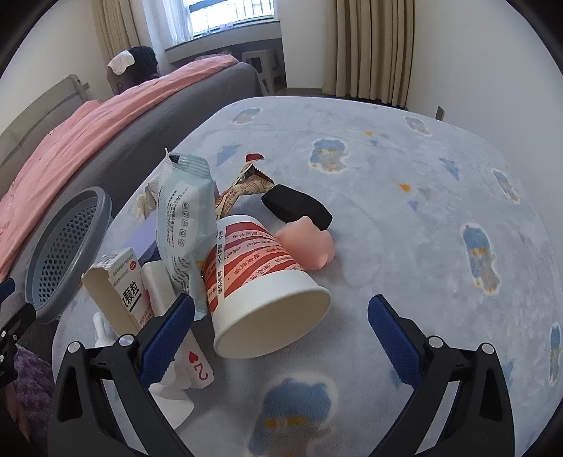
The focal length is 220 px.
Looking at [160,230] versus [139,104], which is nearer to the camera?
[160,230]

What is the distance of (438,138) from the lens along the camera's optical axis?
29.6cm

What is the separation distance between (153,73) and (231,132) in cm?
189.3

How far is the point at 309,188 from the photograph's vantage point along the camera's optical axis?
23.0 centimetres

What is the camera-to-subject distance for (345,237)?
18.9cm

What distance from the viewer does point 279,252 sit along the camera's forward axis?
0.402ft

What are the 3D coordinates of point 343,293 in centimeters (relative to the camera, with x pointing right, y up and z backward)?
(4.8, -4.5, -15.8)

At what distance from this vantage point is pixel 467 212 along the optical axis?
0.626 ft

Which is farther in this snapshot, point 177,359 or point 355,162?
point 355,162

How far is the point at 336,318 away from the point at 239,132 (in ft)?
1.04

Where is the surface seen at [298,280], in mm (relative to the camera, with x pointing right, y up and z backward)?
(8, -22, -103)

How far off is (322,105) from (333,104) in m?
0.03

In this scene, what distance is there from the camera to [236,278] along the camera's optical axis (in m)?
0.10

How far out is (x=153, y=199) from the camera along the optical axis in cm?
17.9

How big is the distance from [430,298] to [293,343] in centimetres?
11.7

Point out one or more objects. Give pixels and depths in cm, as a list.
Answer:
- playing card (199, 366): 11.2 cm
- black case (296, 207): 17.2 cm
- pink toy (310, 246): 14.8 cm
- red-striped paper cup (267, 292): 9.4 cm
- snack wrapper (246, 186): 19.5 cm
- pale wipes pack (187, 225): 10.1 cm

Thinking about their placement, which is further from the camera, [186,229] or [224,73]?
[224,73]

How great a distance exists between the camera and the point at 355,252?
7.03 inches
